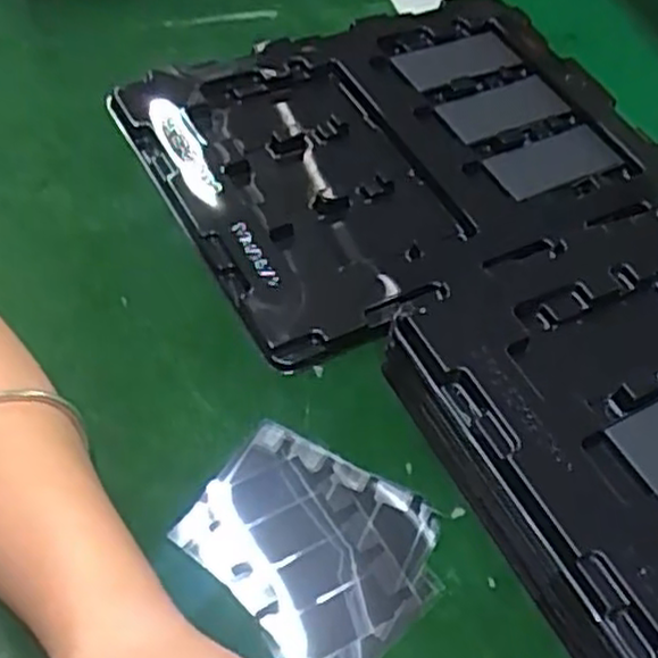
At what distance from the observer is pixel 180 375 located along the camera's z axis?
37.5 centimetres

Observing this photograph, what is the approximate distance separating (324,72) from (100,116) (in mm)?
137

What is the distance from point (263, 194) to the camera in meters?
0.434

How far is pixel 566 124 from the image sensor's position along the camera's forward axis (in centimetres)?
49.0

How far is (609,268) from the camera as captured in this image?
369 millimetres

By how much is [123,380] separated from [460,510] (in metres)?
0.165

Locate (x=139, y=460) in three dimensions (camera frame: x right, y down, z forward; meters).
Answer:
(-0.081, 0.057, 0.347)

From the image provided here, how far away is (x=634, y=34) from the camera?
2.288 ft

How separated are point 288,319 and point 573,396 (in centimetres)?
14.0

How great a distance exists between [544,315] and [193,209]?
194 millimetres

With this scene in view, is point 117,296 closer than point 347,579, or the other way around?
point 347,579

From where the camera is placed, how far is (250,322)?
0.393m

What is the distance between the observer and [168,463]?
13.67 inches

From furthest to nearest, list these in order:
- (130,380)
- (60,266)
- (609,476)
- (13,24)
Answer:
(13,24) → (60,266) → (130,380) → (609,476)

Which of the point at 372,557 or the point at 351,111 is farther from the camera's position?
the point at 351,111

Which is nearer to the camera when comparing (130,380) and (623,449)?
(623,449)

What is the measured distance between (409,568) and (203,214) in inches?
8.43

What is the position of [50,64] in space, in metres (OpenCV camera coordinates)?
(-0.176, -0.167, 0.543)

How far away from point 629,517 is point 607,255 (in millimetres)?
139

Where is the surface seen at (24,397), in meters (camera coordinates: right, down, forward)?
(-0.110, 0.026, 0.300)

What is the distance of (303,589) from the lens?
315mm

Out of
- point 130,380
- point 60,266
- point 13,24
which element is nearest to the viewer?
point 130,380

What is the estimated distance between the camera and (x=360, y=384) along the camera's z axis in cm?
37.8
